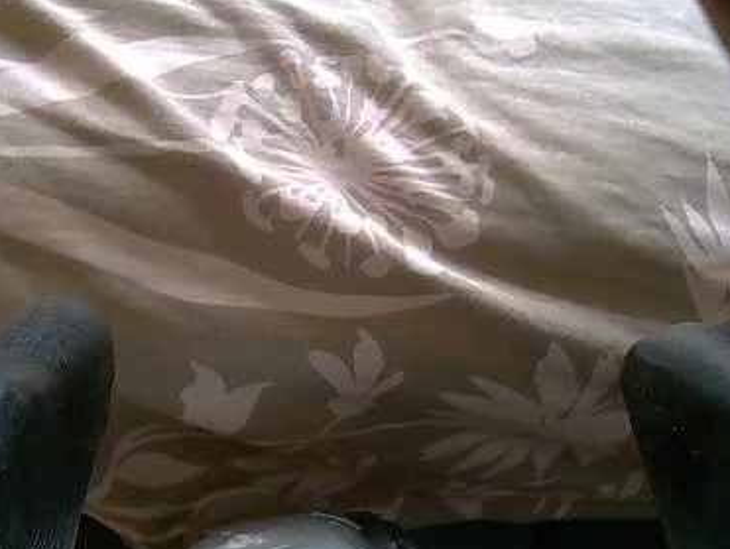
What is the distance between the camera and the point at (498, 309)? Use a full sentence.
The camera is separated from the point at (498, 309) by 24.4 cm.
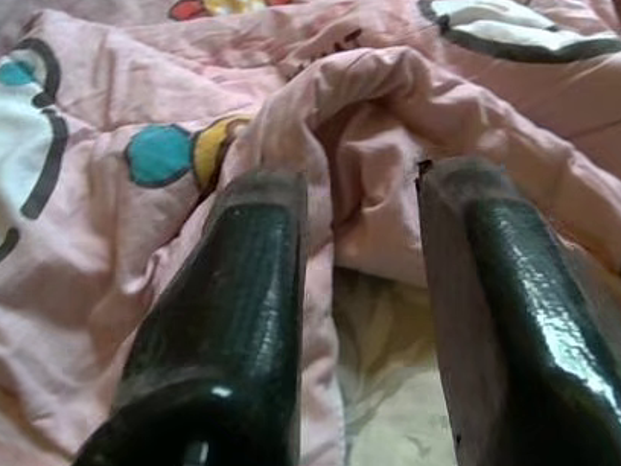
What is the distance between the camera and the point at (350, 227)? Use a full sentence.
The camera is separated from the point at (350, 227) by 35.0 cm.
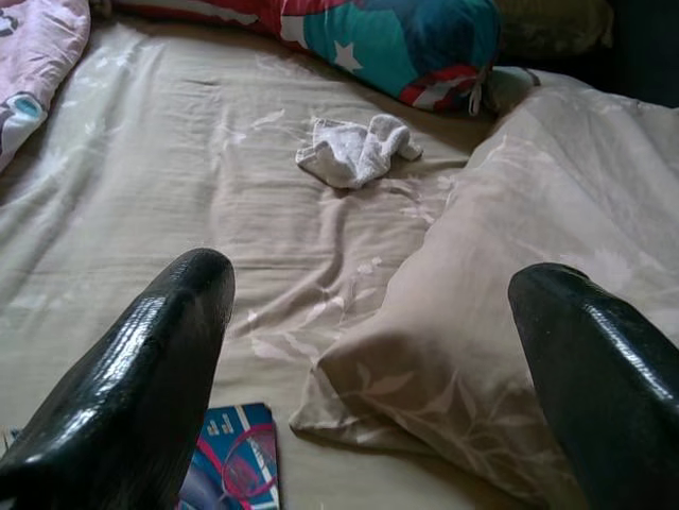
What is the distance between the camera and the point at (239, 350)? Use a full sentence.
The camera is separated from the point at (239, 350) by 39.8 cm.
